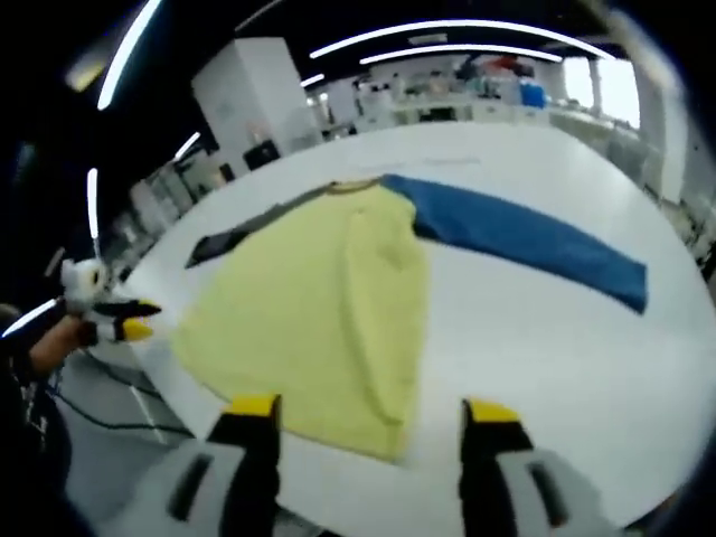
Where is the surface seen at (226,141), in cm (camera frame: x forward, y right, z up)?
(226.8, -186.7, 200.9)

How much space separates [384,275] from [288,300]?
11.0 cm

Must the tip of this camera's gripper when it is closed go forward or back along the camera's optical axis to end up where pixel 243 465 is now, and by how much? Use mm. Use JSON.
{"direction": "back", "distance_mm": 78}

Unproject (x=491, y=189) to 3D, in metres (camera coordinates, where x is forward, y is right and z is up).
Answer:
(0.303, 0.195, 0.157)

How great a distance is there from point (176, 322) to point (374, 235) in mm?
367

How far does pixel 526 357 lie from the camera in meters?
0.14

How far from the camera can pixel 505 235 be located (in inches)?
8.84

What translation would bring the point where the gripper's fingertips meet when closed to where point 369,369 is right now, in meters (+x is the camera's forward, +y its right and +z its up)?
(0.039, -0.008, -0.003)

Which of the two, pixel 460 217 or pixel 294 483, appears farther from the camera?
pixel 460 217

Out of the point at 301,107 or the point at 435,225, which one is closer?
the point at 435,225

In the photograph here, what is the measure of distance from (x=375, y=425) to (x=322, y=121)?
2933 mm

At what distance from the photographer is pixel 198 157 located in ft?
12.56

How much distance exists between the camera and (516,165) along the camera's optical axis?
13.76 inches

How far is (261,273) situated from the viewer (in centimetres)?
31.0

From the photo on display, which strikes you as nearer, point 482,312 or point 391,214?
point 482,312

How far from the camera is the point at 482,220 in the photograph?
0.25 meters

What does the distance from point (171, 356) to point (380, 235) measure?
35.3 cm

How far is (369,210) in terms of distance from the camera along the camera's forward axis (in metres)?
0.33

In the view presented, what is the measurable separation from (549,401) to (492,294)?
103 mm

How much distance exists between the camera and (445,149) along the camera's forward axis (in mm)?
490

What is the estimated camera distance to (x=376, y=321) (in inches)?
7.70

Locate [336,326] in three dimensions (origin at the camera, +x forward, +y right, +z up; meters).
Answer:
(0.207, -0.026, -0.031)

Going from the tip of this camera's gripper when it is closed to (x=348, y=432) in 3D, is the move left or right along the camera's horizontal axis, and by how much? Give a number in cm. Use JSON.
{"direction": "left", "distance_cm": 2.3}

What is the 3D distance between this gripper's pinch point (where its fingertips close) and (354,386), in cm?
4.3

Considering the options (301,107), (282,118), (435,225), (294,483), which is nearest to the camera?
(294,483)

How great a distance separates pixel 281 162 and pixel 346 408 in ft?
4.21

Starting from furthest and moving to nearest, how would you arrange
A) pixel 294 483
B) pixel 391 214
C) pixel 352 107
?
pixel 352 107 → pixel 391 214 → pixel 294 483
